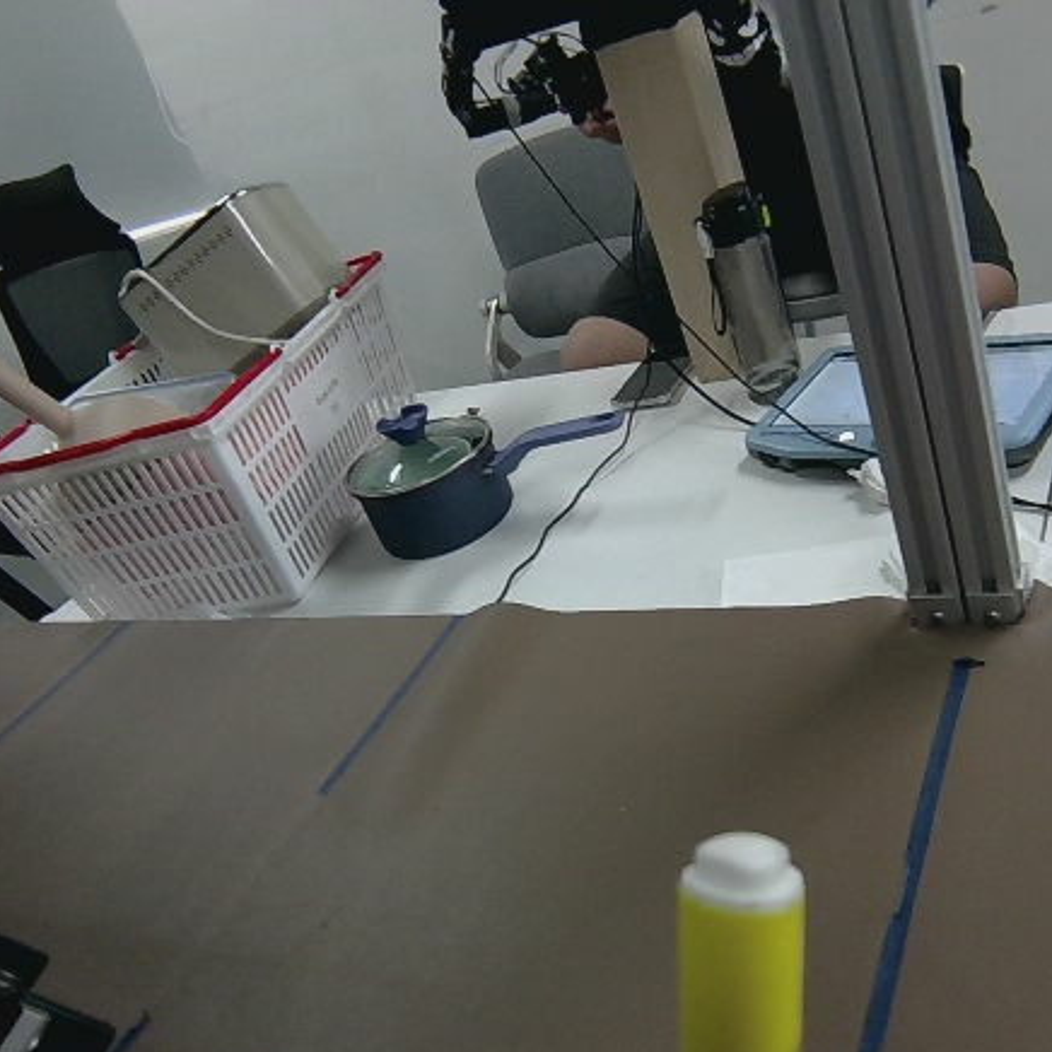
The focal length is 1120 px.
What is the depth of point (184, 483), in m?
1.12
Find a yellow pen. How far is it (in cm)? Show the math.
Pixel: (741, 886)
Opposite edges: (681, 995), (802, 995)
Size in the image = 802 - 681 = 121 px
Physical size ≈ 1.4 cm
Distance from the camera = focal length * physical size / size in the image = 1120 * 1.4 / 121 = 13.0 cm
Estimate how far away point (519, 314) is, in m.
2.57
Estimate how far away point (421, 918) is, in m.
0.62
